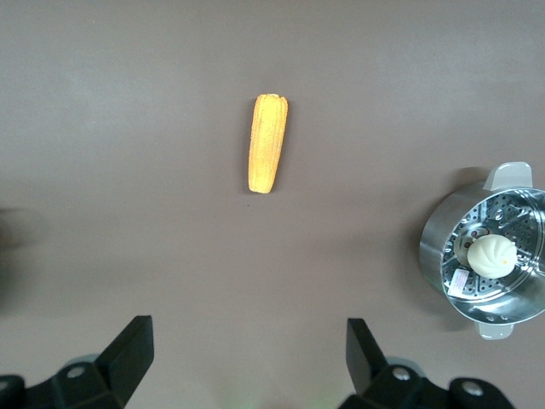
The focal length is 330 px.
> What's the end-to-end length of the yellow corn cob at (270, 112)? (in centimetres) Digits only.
15.3
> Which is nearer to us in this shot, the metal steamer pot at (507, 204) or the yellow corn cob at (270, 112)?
yellow corn cob
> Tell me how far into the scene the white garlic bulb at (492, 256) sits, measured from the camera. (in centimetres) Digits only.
56.5
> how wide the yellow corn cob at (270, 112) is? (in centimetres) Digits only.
4.8
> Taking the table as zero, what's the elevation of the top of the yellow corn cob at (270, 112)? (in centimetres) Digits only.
4.8
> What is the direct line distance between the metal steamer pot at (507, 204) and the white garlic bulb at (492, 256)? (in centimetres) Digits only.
9.6
